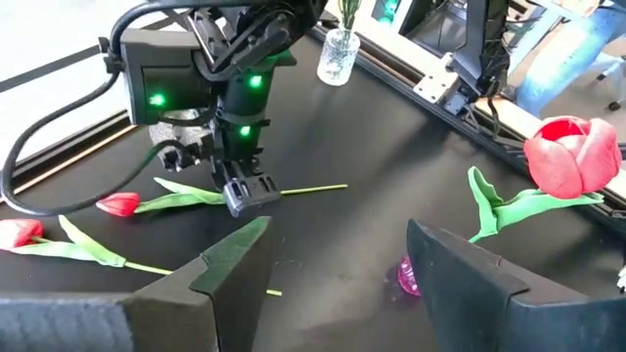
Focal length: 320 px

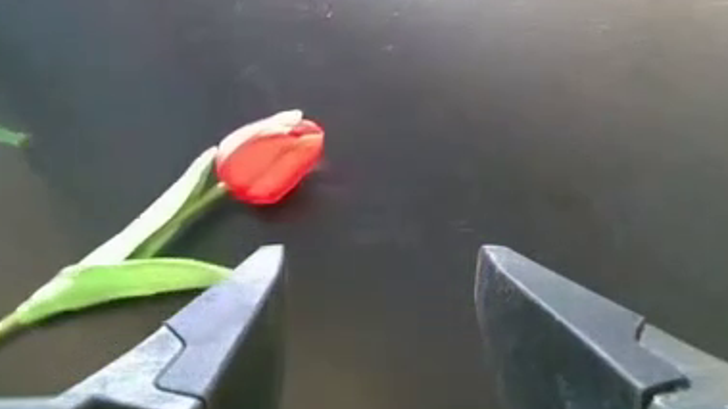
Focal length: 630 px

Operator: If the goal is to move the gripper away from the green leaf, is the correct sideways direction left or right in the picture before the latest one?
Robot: right
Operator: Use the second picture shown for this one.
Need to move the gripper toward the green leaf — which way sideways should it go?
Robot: left
